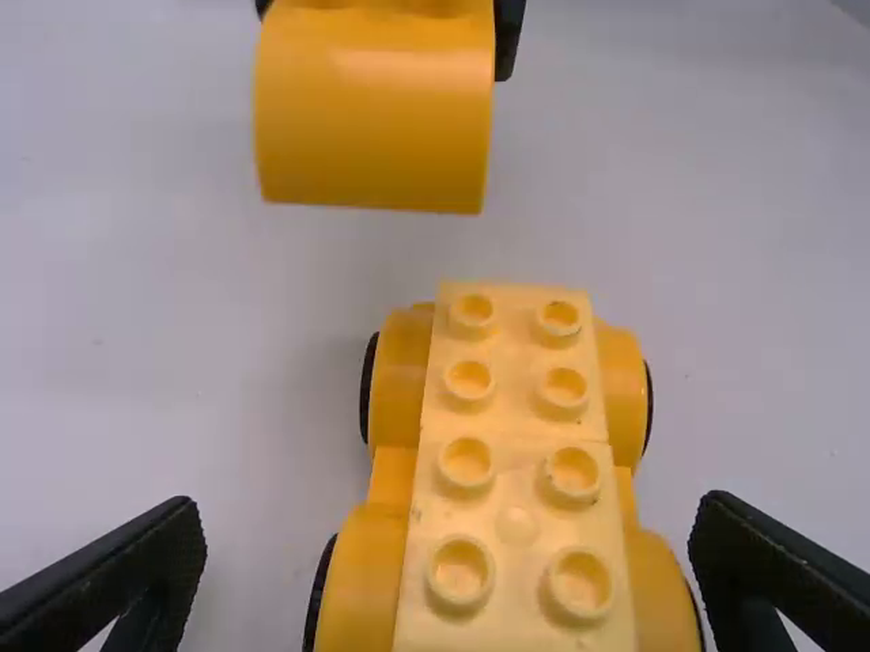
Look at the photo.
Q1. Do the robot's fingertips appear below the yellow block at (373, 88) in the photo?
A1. Yes

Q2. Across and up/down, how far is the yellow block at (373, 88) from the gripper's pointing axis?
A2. 1.1 cm to the left, 7.1 cm up

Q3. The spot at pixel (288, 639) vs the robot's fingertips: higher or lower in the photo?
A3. Lower

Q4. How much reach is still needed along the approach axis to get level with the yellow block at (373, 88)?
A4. Roughly 1.2 cm

